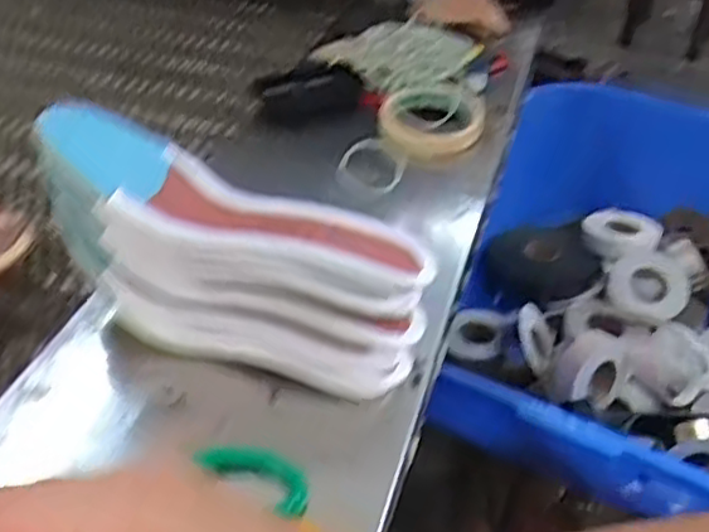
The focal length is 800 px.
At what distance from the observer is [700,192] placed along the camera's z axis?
1.219 metres

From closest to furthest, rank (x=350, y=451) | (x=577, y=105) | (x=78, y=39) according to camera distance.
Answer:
1. (x=350, y=451)
2. (x=78, y=39)
3. (x=577, y=105)

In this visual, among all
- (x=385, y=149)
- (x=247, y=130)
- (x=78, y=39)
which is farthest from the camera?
(x=78, y=39)

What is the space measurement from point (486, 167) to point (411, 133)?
0.074 metres

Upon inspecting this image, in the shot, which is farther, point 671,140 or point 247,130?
point 671,140

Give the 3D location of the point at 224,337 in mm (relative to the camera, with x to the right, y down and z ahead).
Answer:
(-76, 42, 471)

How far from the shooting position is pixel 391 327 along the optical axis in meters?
0.450

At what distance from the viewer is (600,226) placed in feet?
2.981

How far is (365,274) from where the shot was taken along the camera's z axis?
432mm

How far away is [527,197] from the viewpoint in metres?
1.322

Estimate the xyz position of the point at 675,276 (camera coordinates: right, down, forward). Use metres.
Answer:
(0.346, 0.012, 0.852)

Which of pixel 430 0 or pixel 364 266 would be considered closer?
pixel 364 266

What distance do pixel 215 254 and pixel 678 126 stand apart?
0.795 m

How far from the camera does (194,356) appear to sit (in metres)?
0.488

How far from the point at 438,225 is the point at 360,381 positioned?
12.45 inches

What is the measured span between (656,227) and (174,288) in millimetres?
644

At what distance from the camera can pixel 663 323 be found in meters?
0.831

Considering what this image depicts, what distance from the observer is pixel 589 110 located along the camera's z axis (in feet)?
3.414

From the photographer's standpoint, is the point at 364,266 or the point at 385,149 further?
the point at 385,149

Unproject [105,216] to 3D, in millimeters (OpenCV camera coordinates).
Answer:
(-134, -27, 429)

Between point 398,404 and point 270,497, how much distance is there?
0.098m

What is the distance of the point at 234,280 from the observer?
0.445 m

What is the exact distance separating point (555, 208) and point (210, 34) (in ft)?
2.125
